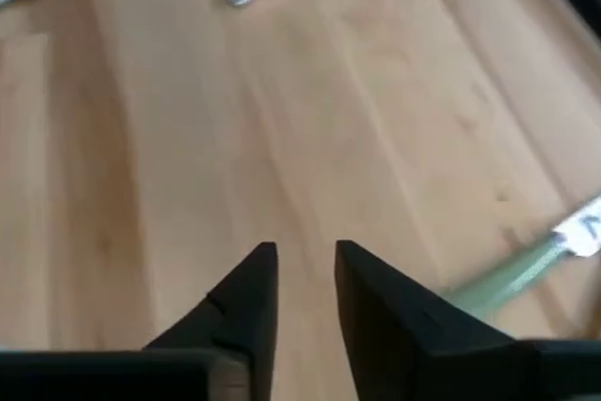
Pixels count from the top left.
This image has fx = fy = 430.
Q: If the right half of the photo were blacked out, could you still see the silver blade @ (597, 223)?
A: no
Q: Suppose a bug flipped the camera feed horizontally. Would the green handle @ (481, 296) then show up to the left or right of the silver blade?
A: right
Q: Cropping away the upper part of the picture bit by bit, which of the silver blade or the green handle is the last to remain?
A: the green handle
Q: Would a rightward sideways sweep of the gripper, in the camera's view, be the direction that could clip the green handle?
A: yes
